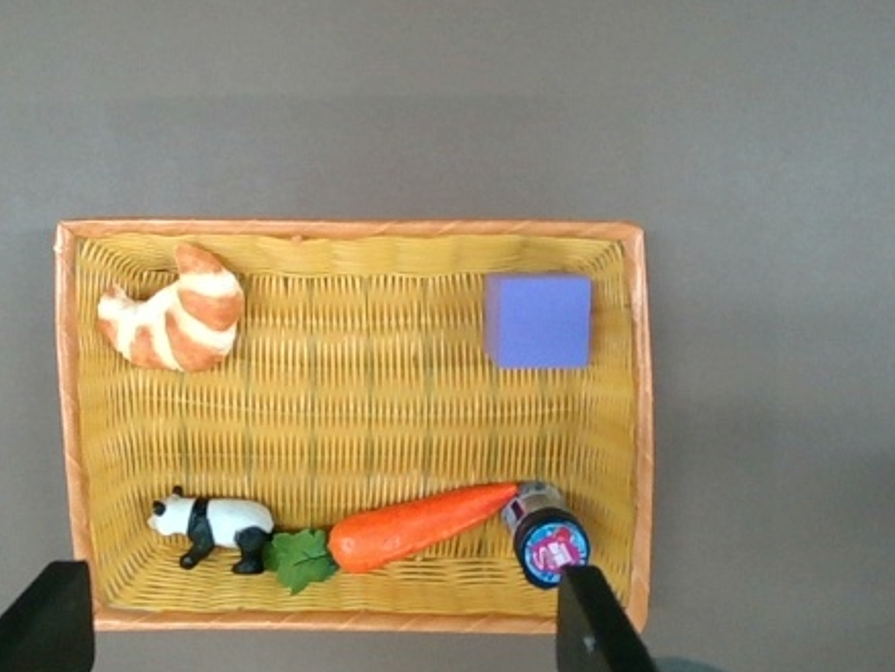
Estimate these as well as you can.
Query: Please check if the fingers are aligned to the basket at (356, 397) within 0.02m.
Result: No
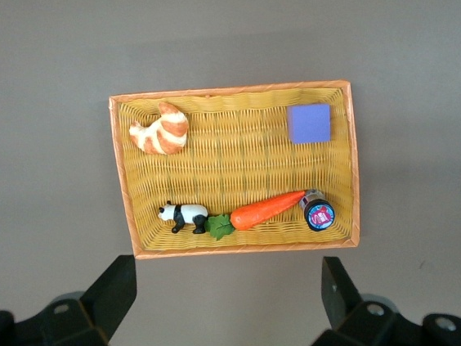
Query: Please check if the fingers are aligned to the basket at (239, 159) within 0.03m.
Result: Yes
